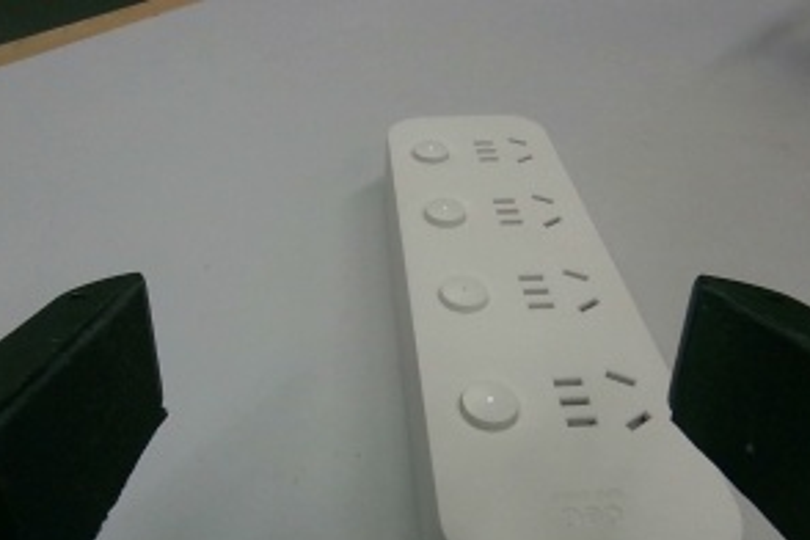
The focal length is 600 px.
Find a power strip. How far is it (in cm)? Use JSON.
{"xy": [579, 513], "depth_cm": 13.0}
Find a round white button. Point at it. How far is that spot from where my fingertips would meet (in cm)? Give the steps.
Where the fingertips would meet: pixel (425, 341), depth ≈ 11.2 cm
Round white button: pixel (486, 398), depth ≈ 15.2 cm
Ahead = object depth - fingertip depth = 15.2 - 11.2 = 4.0 cm
Right of the fingertips ≈ 1.9 cm
Down from the fingertips ≈ 1.5 cm
Distance = √(ahead² + right² + down²) = √(4.0² + 1.9² + 1.5²) = 4.7 cm
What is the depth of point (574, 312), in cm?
17.5
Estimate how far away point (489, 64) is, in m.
0.386
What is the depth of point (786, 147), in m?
0.301
